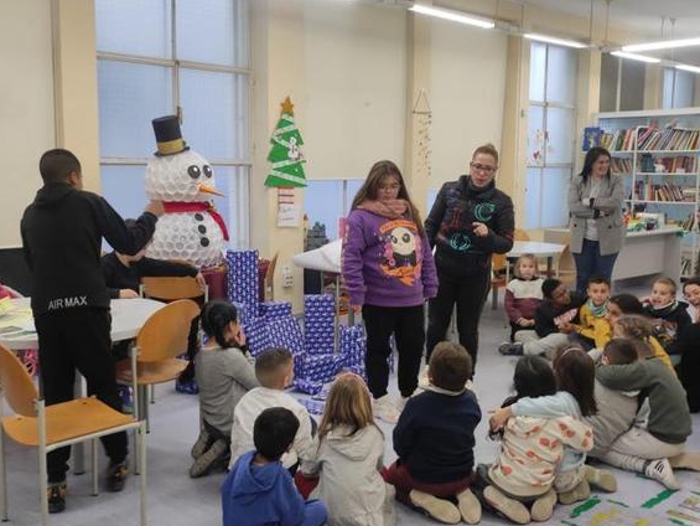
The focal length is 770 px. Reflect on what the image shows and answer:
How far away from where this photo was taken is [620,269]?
8.68 metres

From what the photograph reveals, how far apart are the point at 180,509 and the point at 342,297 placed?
3.69 m

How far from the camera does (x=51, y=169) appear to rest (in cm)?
297

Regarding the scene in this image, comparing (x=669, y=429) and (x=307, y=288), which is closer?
(x=669, y=429)

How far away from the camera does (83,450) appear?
3597 mm

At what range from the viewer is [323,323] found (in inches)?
207

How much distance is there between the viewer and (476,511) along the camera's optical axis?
121 inches

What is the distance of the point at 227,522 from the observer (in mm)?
2748

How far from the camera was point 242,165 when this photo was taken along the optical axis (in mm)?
7156

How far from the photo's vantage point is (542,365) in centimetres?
322

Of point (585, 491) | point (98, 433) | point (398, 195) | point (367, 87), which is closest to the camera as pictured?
point (98, 433)

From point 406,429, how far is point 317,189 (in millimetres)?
5006

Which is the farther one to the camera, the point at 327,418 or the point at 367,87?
the point at 367,87

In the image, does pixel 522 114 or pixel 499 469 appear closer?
pixel 499 469

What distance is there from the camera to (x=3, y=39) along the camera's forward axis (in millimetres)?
5231

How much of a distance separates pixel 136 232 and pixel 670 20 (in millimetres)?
9698

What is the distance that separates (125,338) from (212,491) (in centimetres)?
76

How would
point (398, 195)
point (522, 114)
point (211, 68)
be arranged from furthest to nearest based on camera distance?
point (522, 114)
point (211, 68)
point (398, 195)

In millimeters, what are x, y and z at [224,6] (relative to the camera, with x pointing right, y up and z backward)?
(-1121, 2288, -6894)

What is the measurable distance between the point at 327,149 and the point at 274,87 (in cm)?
97

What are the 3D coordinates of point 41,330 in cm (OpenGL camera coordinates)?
(-121, -27, -299)

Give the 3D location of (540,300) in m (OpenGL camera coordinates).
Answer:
(1.49, -0.30, -6.14)

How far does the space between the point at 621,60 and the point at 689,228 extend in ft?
10.5
